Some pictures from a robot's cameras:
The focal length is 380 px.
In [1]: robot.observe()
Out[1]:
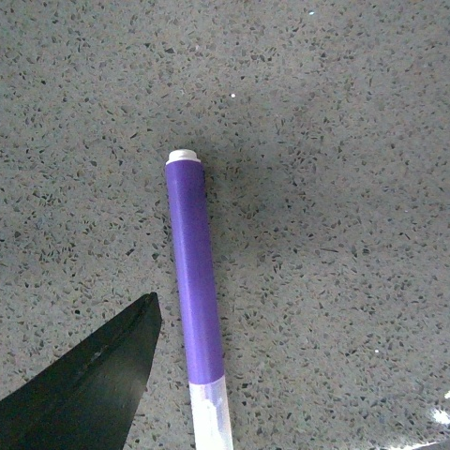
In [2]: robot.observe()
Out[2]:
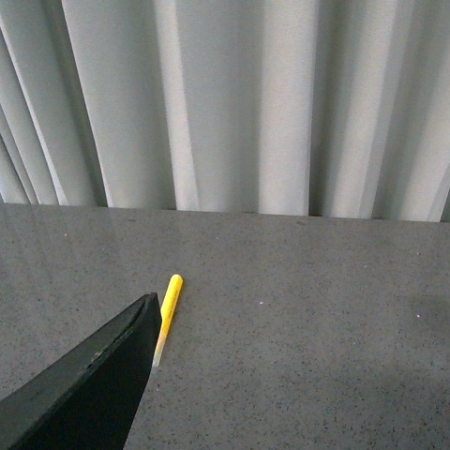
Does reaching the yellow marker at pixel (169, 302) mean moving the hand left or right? Left.
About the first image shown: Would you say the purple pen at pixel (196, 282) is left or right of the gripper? Left.
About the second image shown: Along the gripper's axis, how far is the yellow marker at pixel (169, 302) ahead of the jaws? Roughly 26.7 cm.
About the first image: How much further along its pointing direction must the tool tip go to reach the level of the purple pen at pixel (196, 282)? Roughly 4.5 cm.
